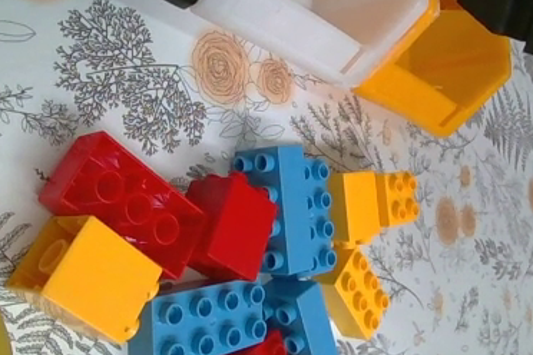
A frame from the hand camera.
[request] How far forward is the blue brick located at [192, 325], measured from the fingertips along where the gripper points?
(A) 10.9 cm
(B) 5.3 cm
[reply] (A)
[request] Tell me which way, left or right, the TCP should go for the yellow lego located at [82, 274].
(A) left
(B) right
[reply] (A)
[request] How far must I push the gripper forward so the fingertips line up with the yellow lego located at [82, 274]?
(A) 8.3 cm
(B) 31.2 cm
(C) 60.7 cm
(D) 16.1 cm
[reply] (A)
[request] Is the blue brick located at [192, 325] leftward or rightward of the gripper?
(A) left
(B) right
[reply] (A)
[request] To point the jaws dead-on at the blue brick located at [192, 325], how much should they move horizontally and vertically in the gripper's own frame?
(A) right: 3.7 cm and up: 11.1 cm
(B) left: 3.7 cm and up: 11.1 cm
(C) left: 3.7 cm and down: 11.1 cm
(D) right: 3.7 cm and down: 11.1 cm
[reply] (C)
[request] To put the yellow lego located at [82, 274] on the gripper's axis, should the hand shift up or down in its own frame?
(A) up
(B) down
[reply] (B)
